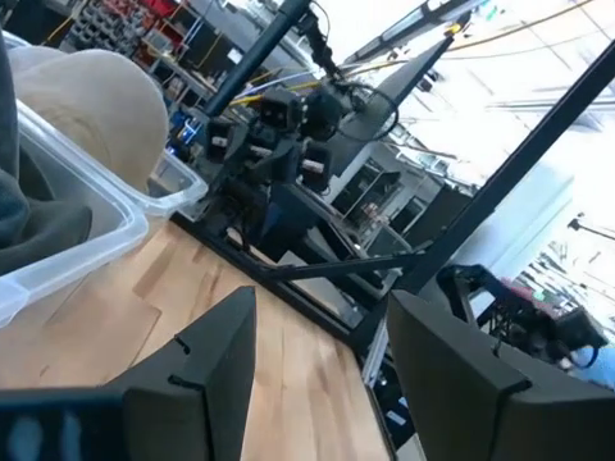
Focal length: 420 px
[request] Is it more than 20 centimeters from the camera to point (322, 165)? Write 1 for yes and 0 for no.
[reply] 1
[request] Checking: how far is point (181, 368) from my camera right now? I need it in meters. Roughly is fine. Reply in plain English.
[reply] Point (181, 368) appears at a camera distance of 0.06 meters.
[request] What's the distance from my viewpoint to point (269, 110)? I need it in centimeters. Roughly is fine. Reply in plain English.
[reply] The camera sees point (269, 110) at a depth of 58 centimeters.
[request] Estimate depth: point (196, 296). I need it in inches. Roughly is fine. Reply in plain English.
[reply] The camera sees point (196, 296) at a depth of 19 inches.
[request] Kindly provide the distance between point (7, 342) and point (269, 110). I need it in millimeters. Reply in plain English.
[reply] The straight-line distance between point (7, 342) and point (269, 110) is 422 millimeters.
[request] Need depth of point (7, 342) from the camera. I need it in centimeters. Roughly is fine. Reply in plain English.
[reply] The z-distance from the camera to point (7, 342) is 27 centimeters.
